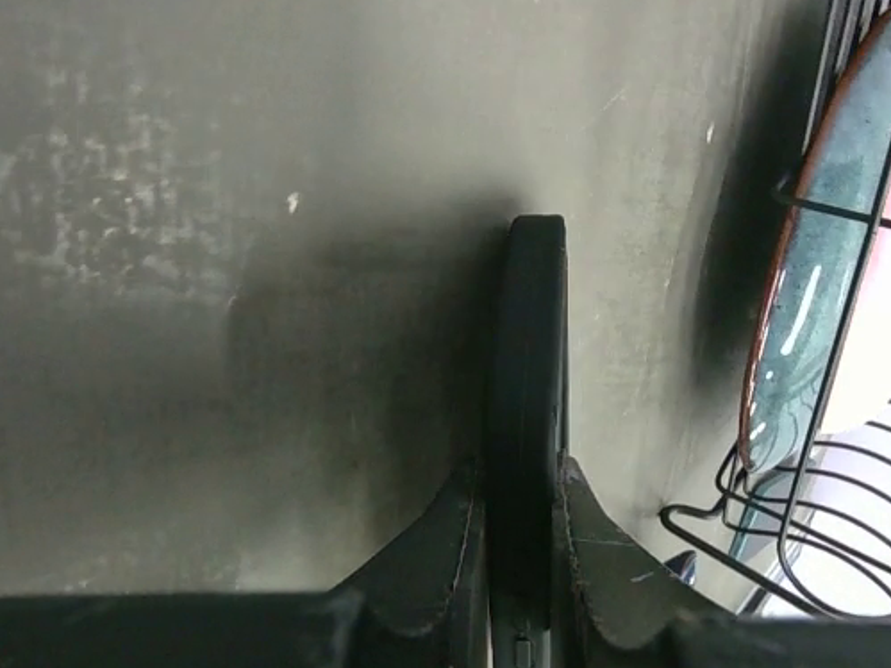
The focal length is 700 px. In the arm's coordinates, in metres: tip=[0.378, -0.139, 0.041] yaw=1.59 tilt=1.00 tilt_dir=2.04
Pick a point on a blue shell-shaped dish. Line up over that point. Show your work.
Blue shell-shaped dish: pixel (818, 250)
Spot straight below the gripper: (433, 438)
Gap right in the image ≈ 0.152 m
Gap up in the image ≈ 0.013 m
Image right, in the arm's axes = (cos(yaw), sin(yaw)) = (cos(1.59), sin(1.59)) = (-0.019, 1.000)
Image up, in the arm's axes = (-sin(yaw), cos(yaw)) = (-1.000, -0.019)
Move = gap right × image right + gap up × image up = 0.152 × (-0.019, 1.000) + 0.013 × (-1.000, -0.019) = (-0.016, 0.152) m
Target = tip + move = (0.378, -0.139) + (-0.016, 0.152) = (0.362, 0.013) m
Length of the move = √((-0.016)² + 0.152²) = 0.153 m
Already lined up (within 0.02 m)? 0.153 ≥ 0.02, so no
